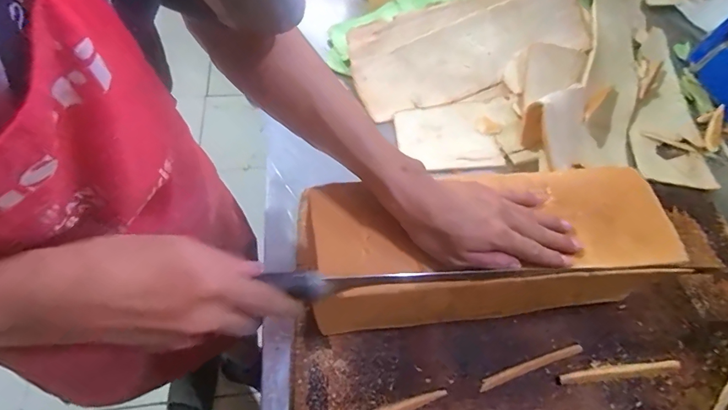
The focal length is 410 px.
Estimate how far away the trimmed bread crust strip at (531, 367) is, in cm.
46.0
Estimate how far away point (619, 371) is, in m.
0.467
